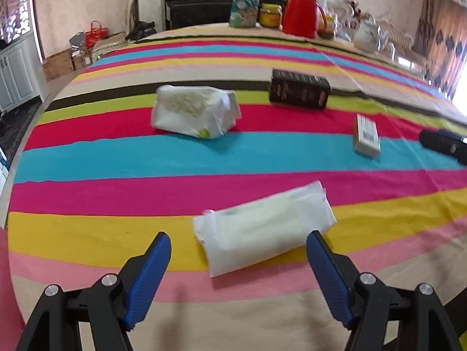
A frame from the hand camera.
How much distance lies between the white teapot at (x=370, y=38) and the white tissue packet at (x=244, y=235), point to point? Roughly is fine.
From the white teapot at (x=370, y=38) to the white tissue packet at (x=244, y=235) it is 958 mm.

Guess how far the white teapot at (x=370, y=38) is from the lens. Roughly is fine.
The camera sees the white teapot at (x=370, y=38) at a depth of 650 mm.

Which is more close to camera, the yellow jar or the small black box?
Of the yellow jar and the small black box, the shallower in depth is the small black box.

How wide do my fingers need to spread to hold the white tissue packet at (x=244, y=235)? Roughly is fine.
To fit around the white tissue packet at (x=244, y=235), the fingers should spread 39 mm.

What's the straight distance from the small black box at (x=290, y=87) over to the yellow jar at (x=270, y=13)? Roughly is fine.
From the small black box at (x=290, y=87) to the yellow jar at (x=270, y=13) it is 672 mm.

